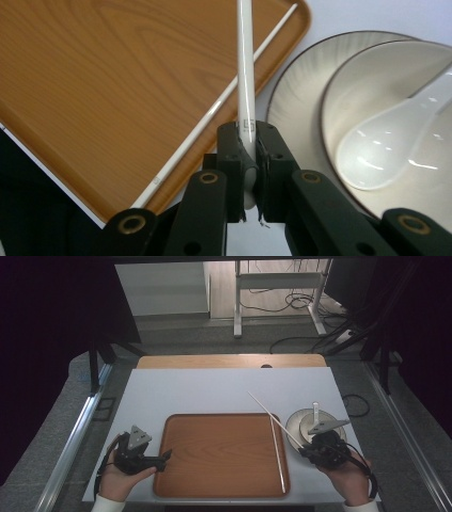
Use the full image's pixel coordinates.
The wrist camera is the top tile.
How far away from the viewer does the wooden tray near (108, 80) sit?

21.7 cm

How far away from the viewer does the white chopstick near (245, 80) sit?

9.5 cm

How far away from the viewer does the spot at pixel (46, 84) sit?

21.8 cm

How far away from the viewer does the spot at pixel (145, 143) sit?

20.0 cm

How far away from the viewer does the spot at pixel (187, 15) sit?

23.5 cm

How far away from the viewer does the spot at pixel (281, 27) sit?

22.7 cm

